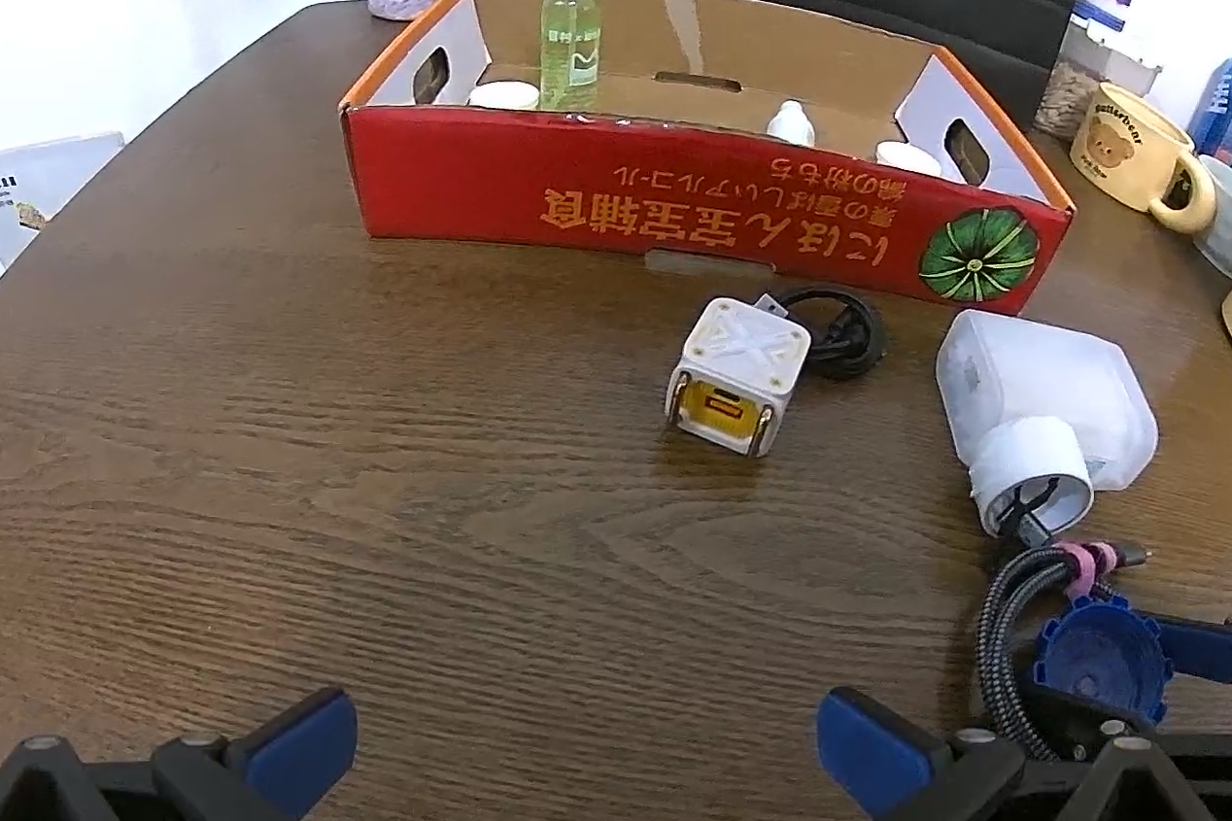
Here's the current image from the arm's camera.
**Question:** The green spray bottle near column 571, row 31 doesn't move. Which way, right or left, does the white translucent bottle near column 1040, row 410 need to travel in the image to reach it?
**Answer:** left

**Question:** Looking at the picture, would you say the white translucent bottle near column 1040, row 410 is left or right of the red cardboard box near column 690, row 207?
**Answer:** right

**Question:** For a robot that picked up the white translucent bottle near column 1040, row 410, which way would it carry it to reach the white cube charger, left or right in the frame?
**Answer:** left

**Question:** Hey, can you tell me if the white cube charger is narrower than 5 centimeters? Reply YES or NO.
**Answer:** YES.

**Question:** In the image, should the white translucent bottle near column 1040, row 410 move up or down to reach the green spray bottle near column 571, row 31?
**Answer:** up

**Question:** Given the red cardboard box near column 690, row 207, is the white cube charger down or up from it in the picture?
**Answer:** down

